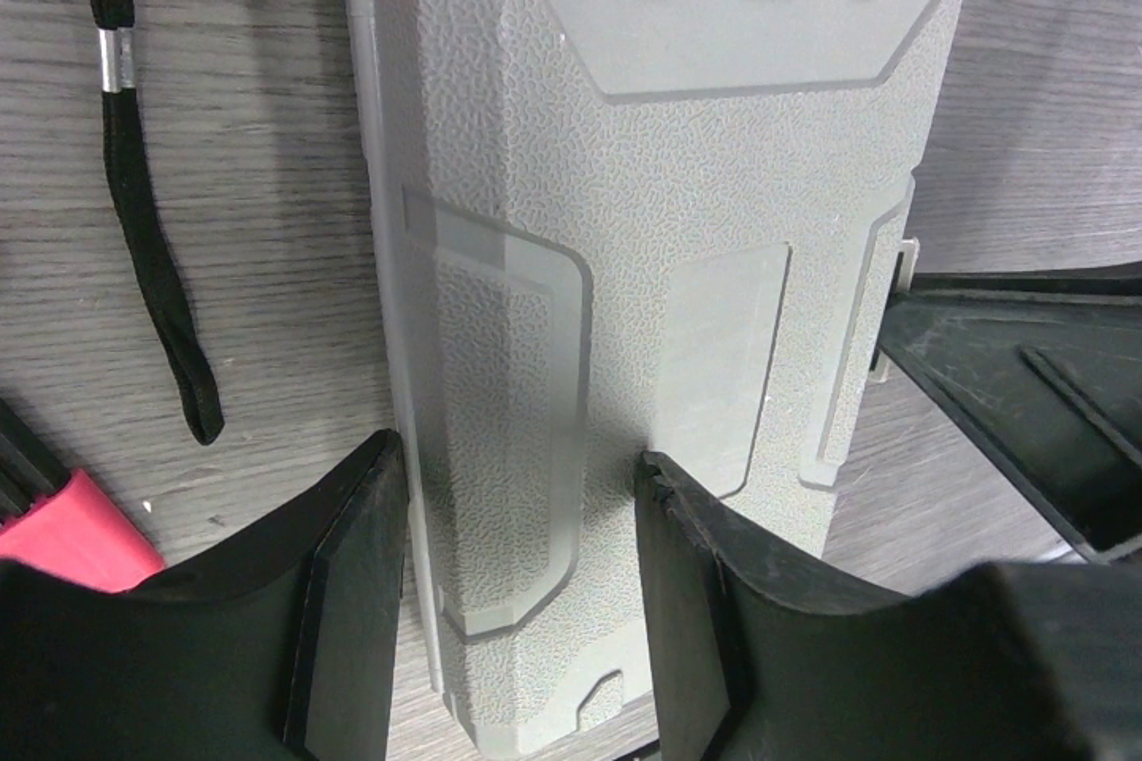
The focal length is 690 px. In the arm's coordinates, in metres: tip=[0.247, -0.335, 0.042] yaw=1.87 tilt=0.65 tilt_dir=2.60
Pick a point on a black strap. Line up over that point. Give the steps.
Black strap: pixel (126, 149)
Where the gripper would land: (524, 466)
Offset right in the image ~ -0.061 m
Offset up in the image ~ 0.067 m
Image right, in the arm's axes = (cos(yaw), sin(yaw)) = (cos(1.87), sin(1.87)) = (-0.295, 0.956)
Image up, in the arm's axes = (-sin(yaw), cos(yaw)) = (-0.956, -0.295)
Move = offset right * image right + offset up * image up = -0.061 * (-0.295, 0.956) + 0.067 * (-0.956, -0.295) = (-0.046, -0.078) m
New position = tip + move = (0.247, -0.335) + (-0.046, -0.078) = (0.201, -0.413) m
Distance to move = sqrt((-0.046)**2 + (-0.078)**2) = 0.091 m
Lined up to begin with (within 0.02 m)? 0.091 >= 0.02, so no
